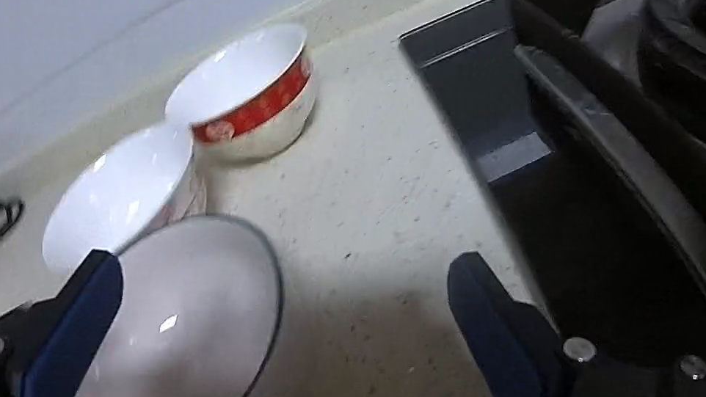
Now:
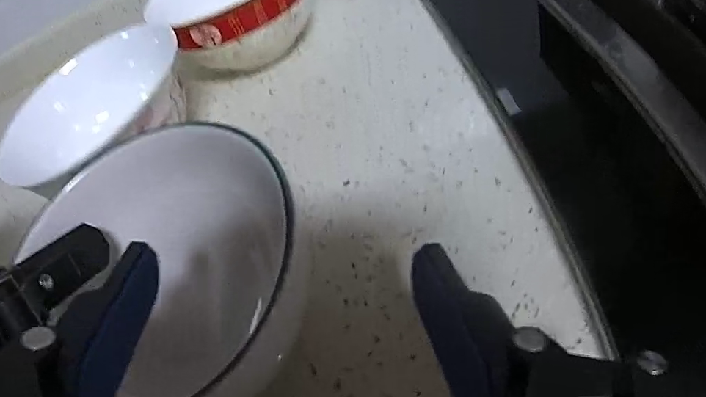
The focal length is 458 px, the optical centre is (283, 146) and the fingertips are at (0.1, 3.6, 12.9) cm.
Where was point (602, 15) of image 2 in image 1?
[572, 76]
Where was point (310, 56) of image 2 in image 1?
[317, 140]
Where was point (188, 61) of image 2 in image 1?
[207, 153]
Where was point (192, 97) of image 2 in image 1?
[213, 185]
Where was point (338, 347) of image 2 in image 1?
out of view
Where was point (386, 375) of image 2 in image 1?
out of view
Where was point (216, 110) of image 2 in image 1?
[236, 195]
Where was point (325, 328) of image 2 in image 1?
[328, 381]
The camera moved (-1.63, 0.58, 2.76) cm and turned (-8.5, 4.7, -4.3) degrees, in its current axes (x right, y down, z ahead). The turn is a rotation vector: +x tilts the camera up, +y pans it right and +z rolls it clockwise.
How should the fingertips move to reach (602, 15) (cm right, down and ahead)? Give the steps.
Match in image 1: (572, 76)
Lens distortion: too large to triangulate
Estimated depth ~ 15.2 cm
Right of the camera ~ 13.4 cm
Down from the camera ~ -5.5 cm
Offset = (right, down, depth) - fingertips = (13.4, -5.5, 15.2) - (0.1, 3.6, 12.9) = (13.3, -9.1, 2.3) cm
If I closed now, would that point be between the fingertips? no
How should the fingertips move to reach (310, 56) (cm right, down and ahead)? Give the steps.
Match in image 1: (317, 140)
Lens distortion: small
Without the rotation = (317, 140) rotated by (8.5, -4.7, 4.3) degrees = (282, 73)
Shift in x = 282 - 310 = -28 px
Pixels from centre = 282 - 283 = -1 px
Depth = (focal length * move right - pixels from centre * move ahead) / shift = (458 * (-1.63) - (-1) * 2.76) / (-28) = (-746.54 - (-2.76)) / (-28) = -743.78 / (-28) = 26.6 cm
Right of the camera = (x - centre x) * depth / focal length = (310 - 283) * 26.6 / 458 = 1.6 cm
Down from the camera = (y - centre y) * depth / focal length = (56 - 146) * 26.6 / 458 = -5.2 cm
Offset = (right, down, depth) - fingertips = (1.6, -5.2, 26.6) - (0.1, 3.6, 12.9) = (1.5, -8.8, 13.7) cm
If I closed now, would that point be between the fingertips? no
